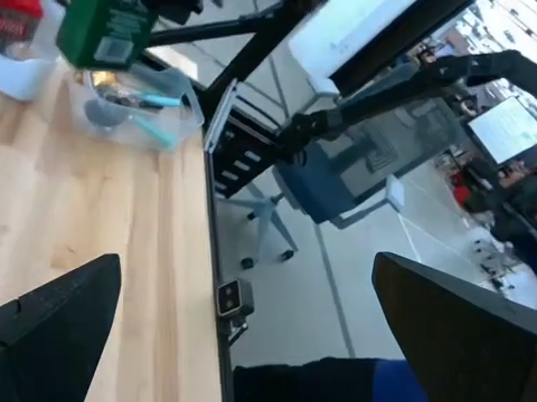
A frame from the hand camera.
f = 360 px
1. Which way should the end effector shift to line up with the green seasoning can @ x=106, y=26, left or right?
Left.
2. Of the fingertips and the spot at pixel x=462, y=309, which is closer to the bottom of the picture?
The spot at pixel x=462, y=309.
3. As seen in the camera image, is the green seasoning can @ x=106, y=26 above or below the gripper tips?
Above.
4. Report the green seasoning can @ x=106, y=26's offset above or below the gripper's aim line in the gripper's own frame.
Up by 3.4 inches.
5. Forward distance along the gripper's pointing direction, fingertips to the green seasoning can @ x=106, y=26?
7.4 inches.
